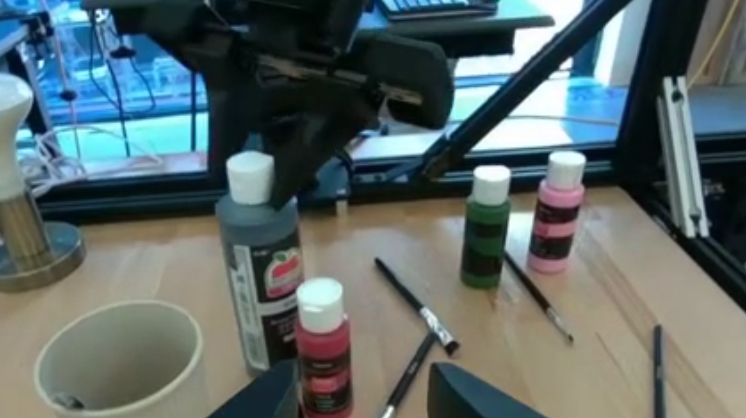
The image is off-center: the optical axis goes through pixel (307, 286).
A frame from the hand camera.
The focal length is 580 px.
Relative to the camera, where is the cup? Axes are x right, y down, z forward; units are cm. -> (-10.8, 4.8, 32.9)
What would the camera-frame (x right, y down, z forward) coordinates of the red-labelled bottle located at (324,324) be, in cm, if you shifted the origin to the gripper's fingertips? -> (-0.1, 0.3, 22.1)
